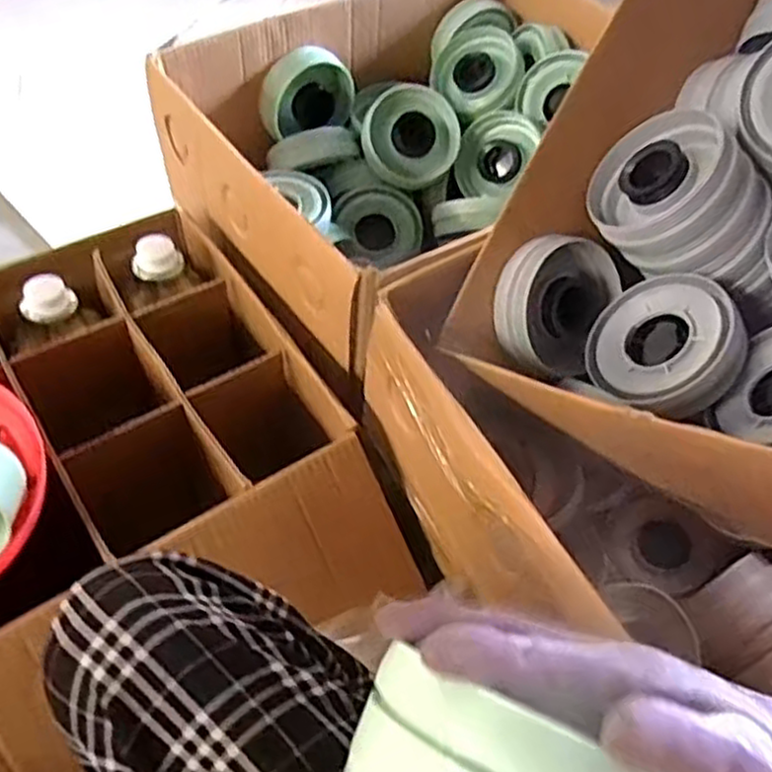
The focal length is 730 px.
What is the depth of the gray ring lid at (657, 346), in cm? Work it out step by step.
Opposite edges: (585, 346), (748, 346)
True span: about 15.0 cm
Span in pixels = 748 - 585 = 163 px
Depth = focal length * true span / span in pixels = 730 * 15.0 / 163 = 67.2 cm
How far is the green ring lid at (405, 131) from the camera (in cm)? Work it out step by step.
Opposite edges: (411, 82), (411, 192)
True span: about 15.5 cm
Span in pixels = 192 - 82 = 110 px
Depth = focal length * true span / span in pixels = 730 * 15.5 / 110 = 102.9 cm
